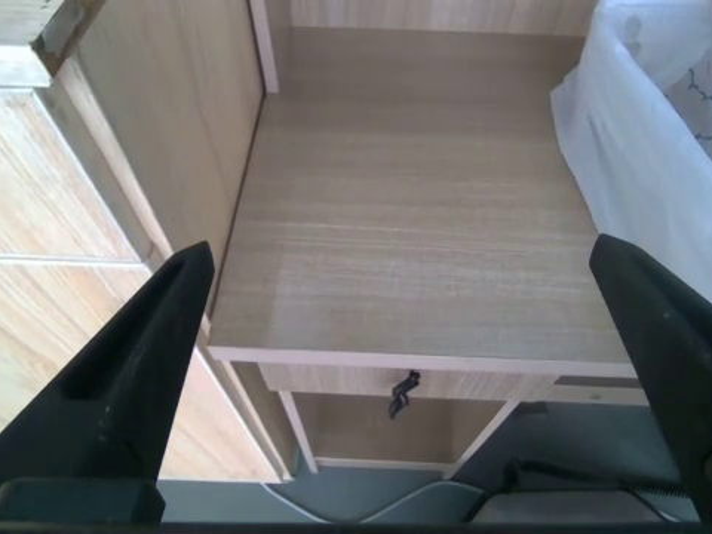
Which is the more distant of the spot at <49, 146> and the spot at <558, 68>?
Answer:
The spot at <558, 68>.
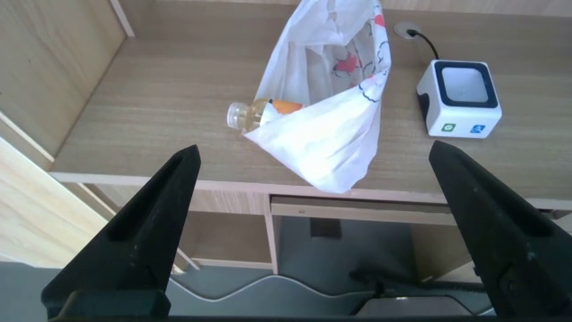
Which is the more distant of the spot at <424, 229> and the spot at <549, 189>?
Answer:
The spot at <424, 229>.
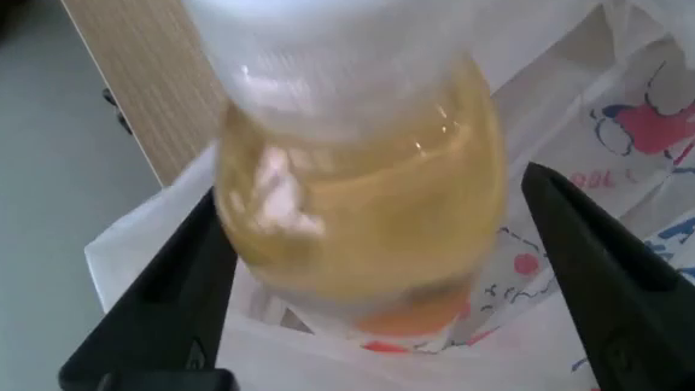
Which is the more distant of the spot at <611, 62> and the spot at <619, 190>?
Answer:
The spot at <611, 62>.
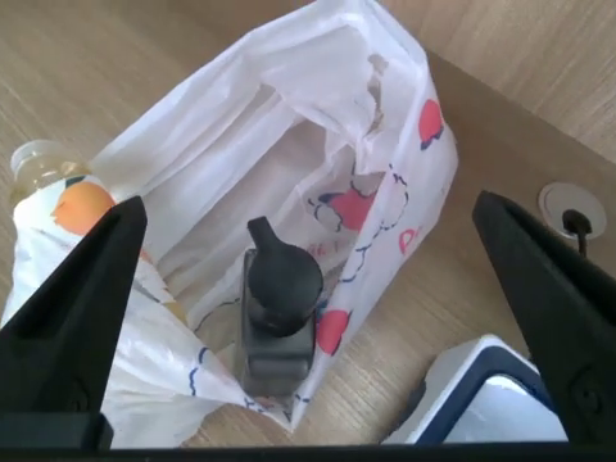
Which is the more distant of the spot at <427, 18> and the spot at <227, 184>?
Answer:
The spot at <427, 18>.
